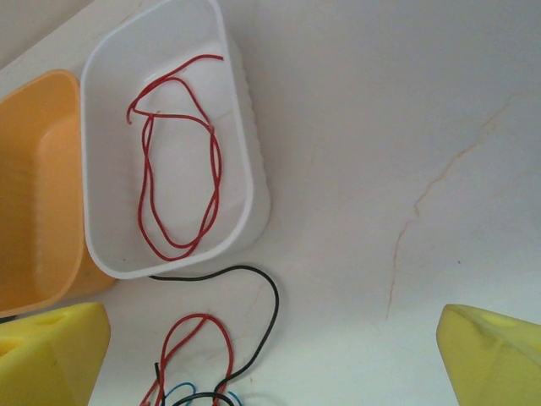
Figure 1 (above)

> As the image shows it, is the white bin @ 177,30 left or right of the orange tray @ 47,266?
right
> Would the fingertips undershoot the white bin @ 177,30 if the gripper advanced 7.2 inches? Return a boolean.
True
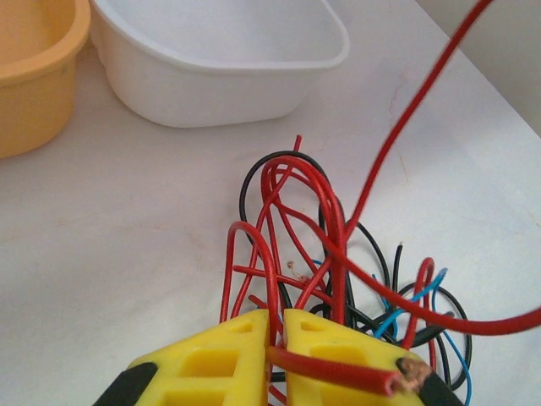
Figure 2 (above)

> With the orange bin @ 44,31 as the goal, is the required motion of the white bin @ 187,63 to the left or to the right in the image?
left
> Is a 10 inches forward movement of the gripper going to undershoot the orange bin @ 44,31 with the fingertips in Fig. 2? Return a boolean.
False
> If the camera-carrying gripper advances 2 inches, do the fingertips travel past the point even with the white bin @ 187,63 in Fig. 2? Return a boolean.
False
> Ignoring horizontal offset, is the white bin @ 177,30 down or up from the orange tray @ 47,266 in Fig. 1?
up
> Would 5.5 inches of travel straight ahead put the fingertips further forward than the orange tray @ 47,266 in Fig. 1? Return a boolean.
False
